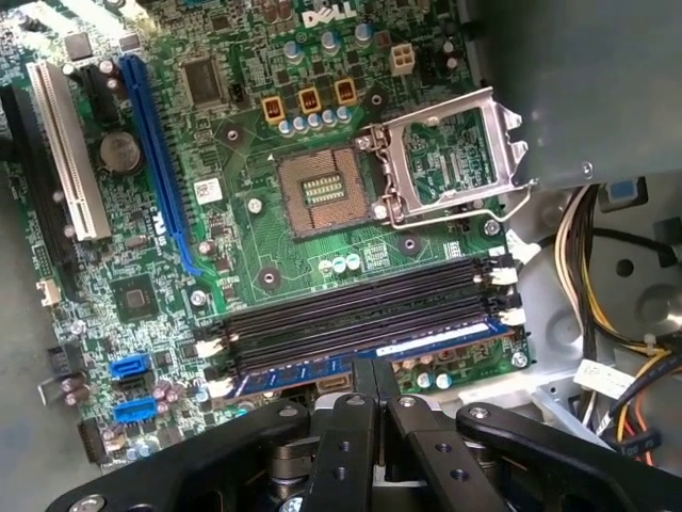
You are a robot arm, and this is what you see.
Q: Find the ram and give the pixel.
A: column 426, row 344
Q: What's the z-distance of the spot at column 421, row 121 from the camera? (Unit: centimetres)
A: ~20.0 cm
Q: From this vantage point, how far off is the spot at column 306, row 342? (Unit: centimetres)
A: ~21.8 cm
